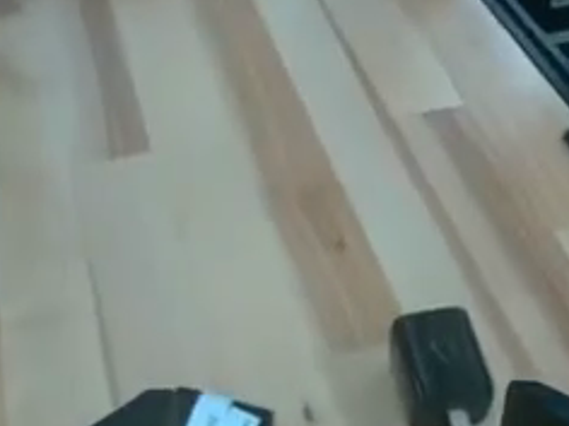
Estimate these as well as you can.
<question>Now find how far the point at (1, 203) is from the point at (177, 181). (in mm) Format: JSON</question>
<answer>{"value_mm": 91}</answer>
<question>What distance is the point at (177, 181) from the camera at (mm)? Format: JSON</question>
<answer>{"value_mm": 413}</answer>
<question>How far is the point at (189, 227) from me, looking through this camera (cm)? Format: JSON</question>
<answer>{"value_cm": 39.0}</answer>
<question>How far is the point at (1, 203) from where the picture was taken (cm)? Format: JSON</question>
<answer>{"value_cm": 40.4}</answer>
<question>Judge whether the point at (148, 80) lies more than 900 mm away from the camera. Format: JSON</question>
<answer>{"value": false}</answer>
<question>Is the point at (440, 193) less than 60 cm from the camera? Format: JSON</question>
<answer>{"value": true}</answer>
